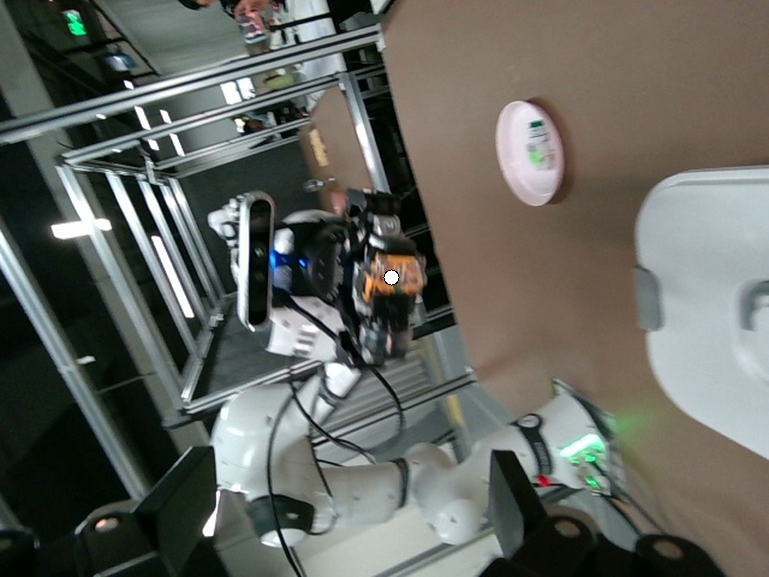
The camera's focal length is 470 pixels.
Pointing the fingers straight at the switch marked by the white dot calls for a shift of 15mm to the right and 48mm up.
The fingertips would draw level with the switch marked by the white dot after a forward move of 195mm.
